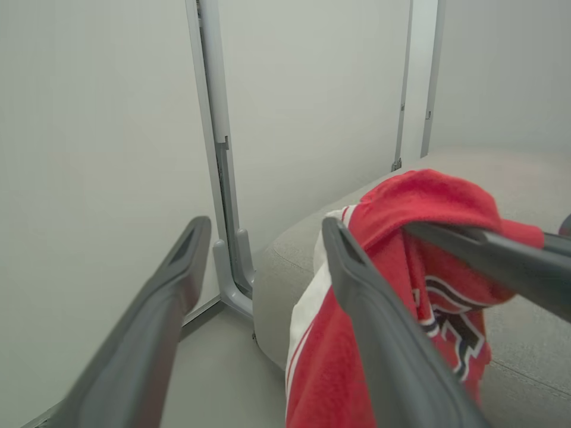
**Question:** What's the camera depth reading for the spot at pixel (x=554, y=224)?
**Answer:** roughly 477 mm

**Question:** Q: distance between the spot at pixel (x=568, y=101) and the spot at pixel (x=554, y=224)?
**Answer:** roughly 677 mm

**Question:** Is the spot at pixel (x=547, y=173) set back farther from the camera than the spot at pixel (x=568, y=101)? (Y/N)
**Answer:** N

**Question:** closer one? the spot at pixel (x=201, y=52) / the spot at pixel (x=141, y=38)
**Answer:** the spot at pixel (x=141, y=38)

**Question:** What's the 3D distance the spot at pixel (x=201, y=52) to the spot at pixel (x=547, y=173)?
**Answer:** roughly 873 mm

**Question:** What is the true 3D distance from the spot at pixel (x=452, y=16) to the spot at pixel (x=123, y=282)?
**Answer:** roughly 1323 mm

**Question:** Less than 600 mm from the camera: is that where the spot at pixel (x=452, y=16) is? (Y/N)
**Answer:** N

